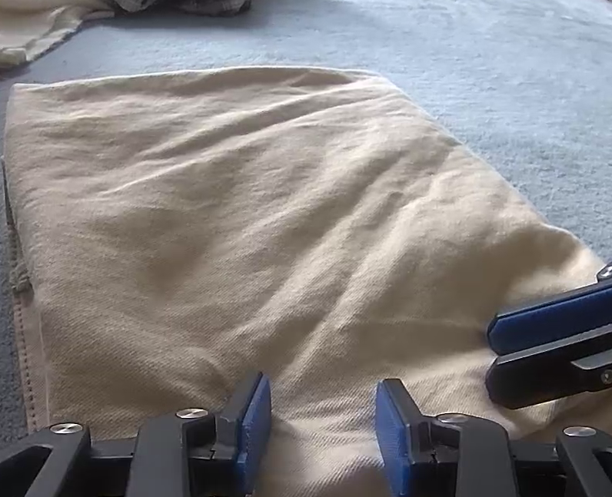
Tell me the distance from the viewpoint to the surface at (129,432).
Around 13.9 centimetres.
Farther one, the surface at (111,427) or the surface at (539,373)?
The surface at (539,373).
Pick the farther one: the surface at (16,380) or the surface at (519,134).
The surface at (519,134).
The surface at (404,153): less than 40 centimetres from camera?
Yes.
Tell me how far into the scene the surface at (576,151) sits, measured from the camera.
Around 37.4 centimetres.
What's the 3D distance the surface at (111,427) to the surface at (16,380)?
Around 7.4 centimetres.
In three-dimensional space, how far apart are the surface at (404,153) and the surface at (519,134)?
Around 15.7 centimetres.
